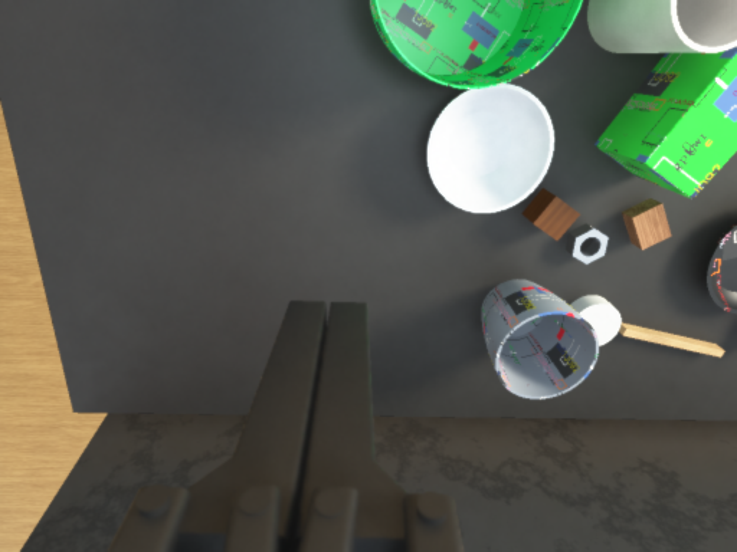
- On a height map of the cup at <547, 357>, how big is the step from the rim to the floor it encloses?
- Approx. 8.7 cm
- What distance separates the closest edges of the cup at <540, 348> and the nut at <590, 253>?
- Approx. 4.1 cm
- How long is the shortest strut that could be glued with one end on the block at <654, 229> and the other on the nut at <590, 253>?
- Approx. 2.5 cm
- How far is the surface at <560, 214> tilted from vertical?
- Approx. 90°
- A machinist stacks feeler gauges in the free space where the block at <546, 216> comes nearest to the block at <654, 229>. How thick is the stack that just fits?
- Approx. 5.8 cm
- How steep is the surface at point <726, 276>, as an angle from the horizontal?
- Approx. 0°
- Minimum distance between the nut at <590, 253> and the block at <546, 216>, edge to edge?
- Approx. 2.2 cm
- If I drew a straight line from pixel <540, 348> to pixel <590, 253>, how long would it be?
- Approx. 10.9 cm
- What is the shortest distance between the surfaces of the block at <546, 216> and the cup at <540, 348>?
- Approx. 4.8 cm
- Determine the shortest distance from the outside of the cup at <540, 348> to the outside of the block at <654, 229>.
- Approx. 9.3 cm
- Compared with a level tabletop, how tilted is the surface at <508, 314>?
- Approx. 86°
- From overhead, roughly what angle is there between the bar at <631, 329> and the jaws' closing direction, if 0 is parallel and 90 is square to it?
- Approx. 14°
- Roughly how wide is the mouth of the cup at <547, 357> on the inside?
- Approx. 8.8 cm
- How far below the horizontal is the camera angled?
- Approx. 65°
